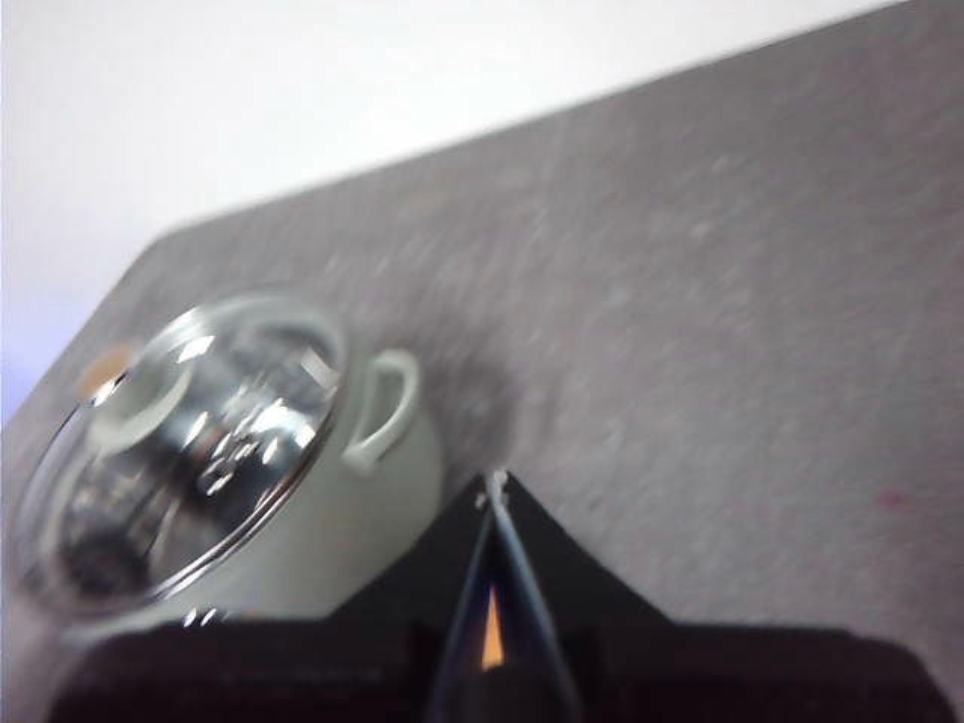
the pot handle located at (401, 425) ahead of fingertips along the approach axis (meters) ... 0.208
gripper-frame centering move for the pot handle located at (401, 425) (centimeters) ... left by 4.9; down by 9.1
